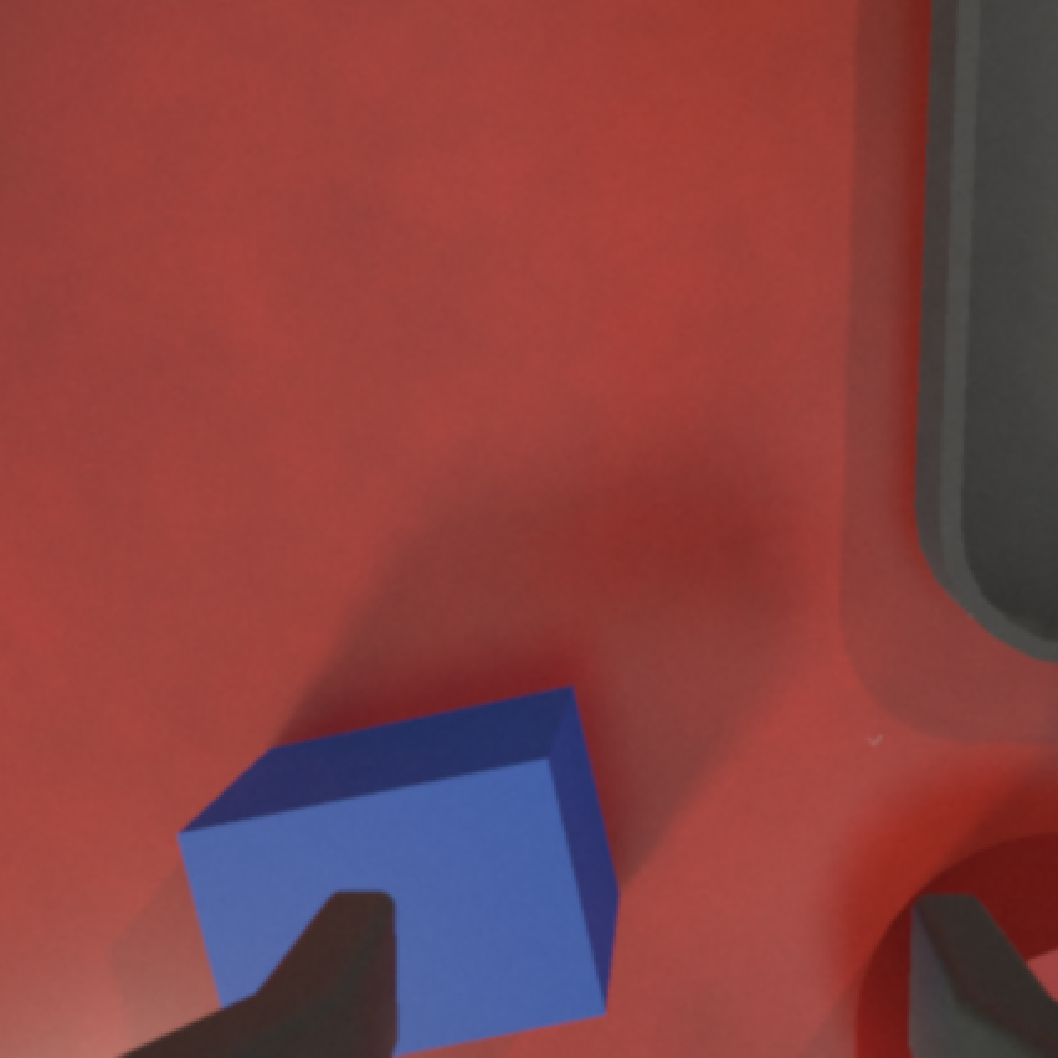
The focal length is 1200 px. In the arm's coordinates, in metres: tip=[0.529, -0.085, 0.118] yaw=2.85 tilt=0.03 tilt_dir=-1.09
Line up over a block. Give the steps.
Block: pixel (450, 858)
Where the gripper would land: (669, 675)
Offset right in the picture ≈ -0.040 m
Offset up in the picture ≈ -0.023 m
Picture right, in the arm's axes = (cos(yaw), sin(yaw)) = (cos(2.85), sin(2.85)) = (-0.958, 0.287)
Picture up, in the arm's axes = (-sin(yaw), cos(yaw)) = (-0.287, -0.958)
Move = offset right × picture right + offset up × picture up = -0.040 × (-0.958, 0.287) + (-0.023) × (-0.287, -0.958) = (0.045, 0.011) m
New position = tip + move = (0.529, -0.085) + (0.045, 0.011) = (0.574, -0.074) m
Distance to move = √(0.045² + 0.011²) = 0.046 m
Lined up before moving (within 0.02 m)? 0.046 ≥ 0.02, so no
